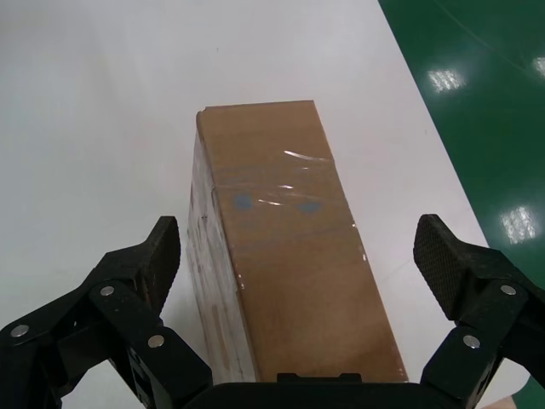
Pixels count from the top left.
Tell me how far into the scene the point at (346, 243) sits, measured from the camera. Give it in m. It's roughly 0.145 metres from the lens.
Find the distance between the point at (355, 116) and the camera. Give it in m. About 0.429 metres from the camera.
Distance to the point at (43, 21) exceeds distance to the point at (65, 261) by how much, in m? My estimate is 0.081 metres.
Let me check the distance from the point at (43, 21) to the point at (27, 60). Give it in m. approx 0.053 metres
